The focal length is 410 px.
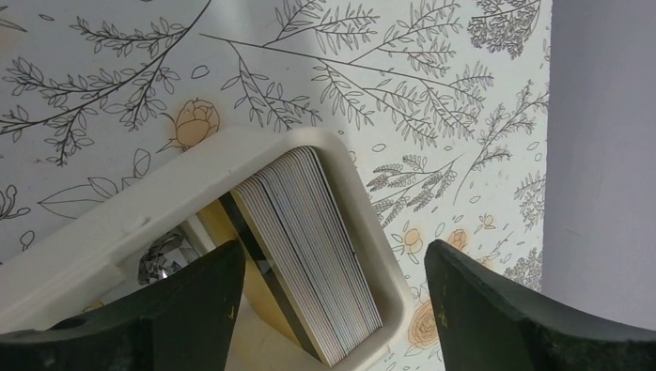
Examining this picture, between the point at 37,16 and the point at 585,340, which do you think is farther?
the point at 37,16

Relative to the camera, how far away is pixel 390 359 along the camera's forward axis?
10.16 inches

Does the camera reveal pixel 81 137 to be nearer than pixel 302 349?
Yes

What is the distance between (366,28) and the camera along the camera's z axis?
0.596 ft

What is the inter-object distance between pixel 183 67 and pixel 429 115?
0.403 ft

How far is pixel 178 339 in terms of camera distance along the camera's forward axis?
90 mm

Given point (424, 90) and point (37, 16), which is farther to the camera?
point (424, 90)

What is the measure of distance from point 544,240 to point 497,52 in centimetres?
16.2

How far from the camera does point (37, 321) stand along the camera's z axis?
0.097 metres

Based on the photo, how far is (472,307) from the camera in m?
0.099

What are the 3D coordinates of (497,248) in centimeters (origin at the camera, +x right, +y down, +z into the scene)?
(11.8, 4.4, 27.8)

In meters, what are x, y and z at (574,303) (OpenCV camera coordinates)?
(0.201, 0.096, 0.321)

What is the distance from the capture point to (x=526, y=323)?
0.072 m

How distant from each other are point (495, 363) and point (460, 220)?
0.173 m

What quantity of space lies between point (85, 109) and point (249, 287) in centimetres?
8.8

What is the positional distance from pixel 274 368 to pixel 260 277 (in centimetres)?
4.1

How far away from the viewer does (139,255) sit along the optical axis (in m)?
0.146

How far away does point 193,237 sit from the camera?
154 millimetres

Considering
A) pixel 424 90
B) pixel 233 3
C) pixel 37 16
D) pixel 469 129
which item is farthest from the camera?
pixel 469 129

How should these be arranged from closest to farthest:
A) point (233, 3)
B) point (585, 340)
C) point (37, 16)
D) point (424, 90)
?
point (585, 340)
point (37, 16)
point (233, 3)
point (424, 90)

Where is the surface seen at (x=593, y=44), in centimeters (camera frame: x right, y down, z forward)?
(15.7, -8.3, 23.7)

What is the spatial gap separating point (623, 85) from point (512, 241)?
119 millimetres

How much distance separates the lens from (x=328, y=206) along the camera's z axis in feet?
0.428
